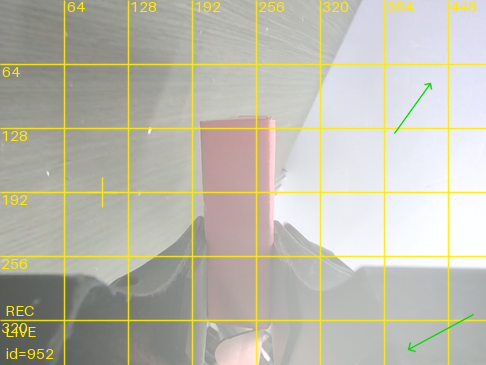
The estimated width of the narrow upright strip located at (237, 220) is 24 millimeters.
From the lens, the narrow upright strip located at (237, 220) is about 106 millimeters away.
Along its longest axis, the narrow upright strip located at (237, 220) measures 76 millimeters.
